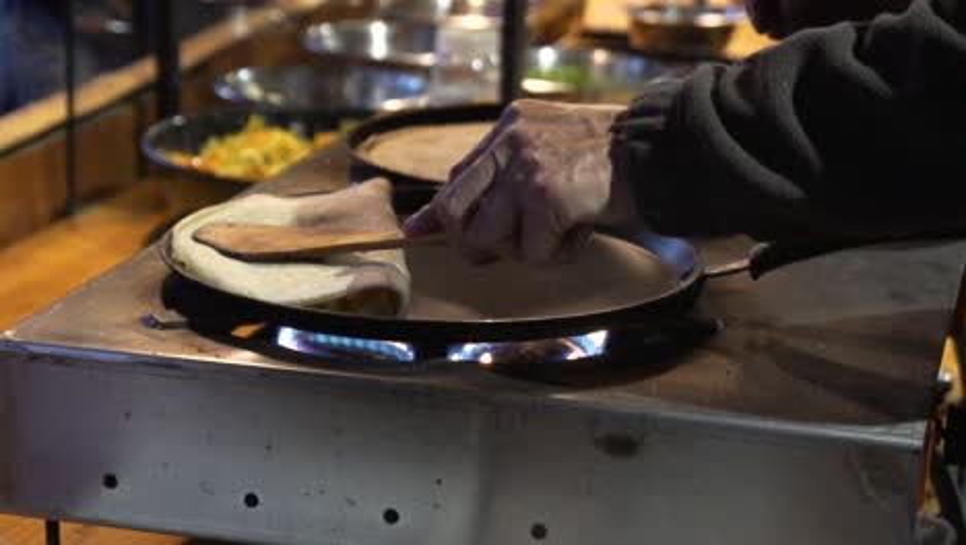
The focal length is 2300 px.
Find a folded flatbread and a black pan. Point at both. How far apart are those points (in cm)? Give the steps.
Folded flatbread: pixel (298, 277), depth ≈ 140.2 cm
Black pan: pixel (504, 296), depth ≈ 147.3 cm
Difference across the image ≈ 12.7 cm
Depth difference = 147.3 − 140.2 = 7.1 cm
Distance = √(difference across the image² + depth difference²) = √(12.7² + 7.1²) = 14.5 cm
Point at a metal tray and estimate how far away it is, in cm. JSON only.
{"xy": [325, 87], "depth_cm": 239.0}
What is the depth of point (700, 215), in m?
1.30
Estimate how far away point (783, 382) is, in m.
1.33
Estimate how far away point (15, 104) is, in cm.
197.1
